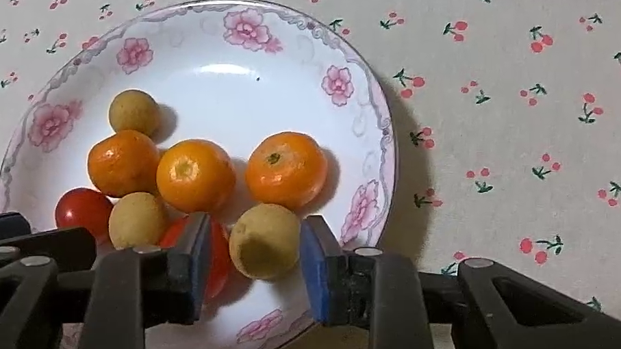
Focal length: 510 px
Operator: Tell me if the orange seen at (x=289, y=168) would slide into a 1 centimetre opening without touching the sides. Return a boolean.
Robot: False
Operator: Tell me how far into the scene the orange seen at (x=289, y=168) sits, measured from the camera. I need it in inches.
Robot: 8.0
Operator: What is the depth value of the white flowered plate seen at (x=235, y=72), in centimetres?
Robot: 26.3
